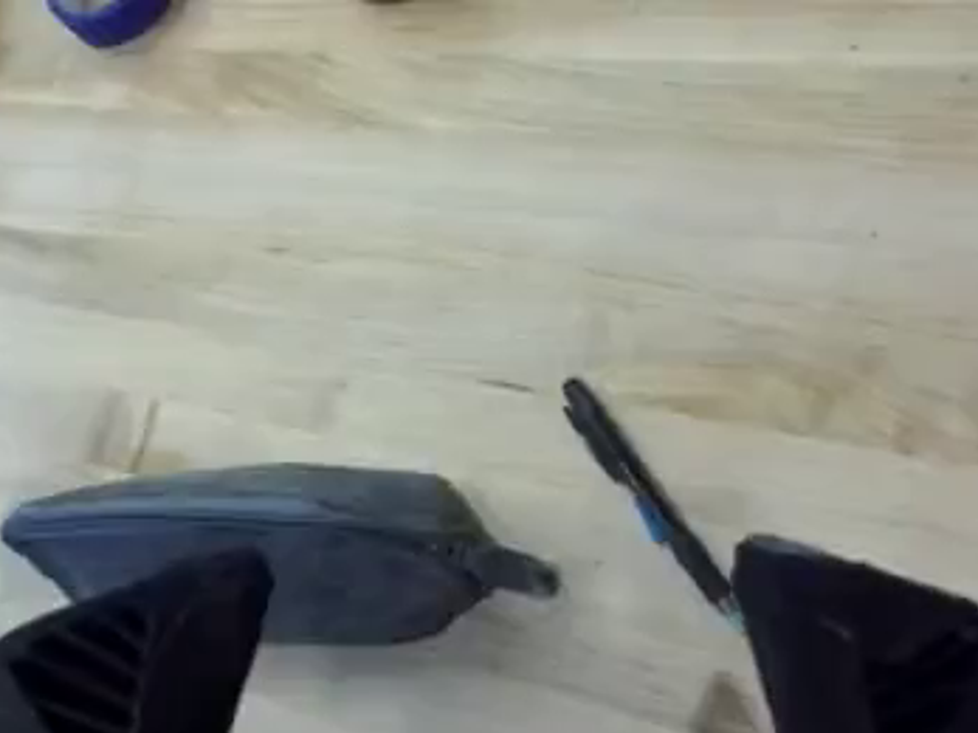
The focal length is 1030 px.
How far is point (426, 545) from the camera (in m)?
0.45
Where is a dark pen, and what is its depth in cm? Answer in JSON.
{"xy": [598, 432], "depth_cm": 47.6}
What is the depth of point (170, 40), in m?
0.68
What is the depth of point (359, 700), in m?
0.50
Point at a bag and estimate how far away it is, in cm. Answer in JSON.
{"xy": [384, 553], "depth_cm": 44.7}
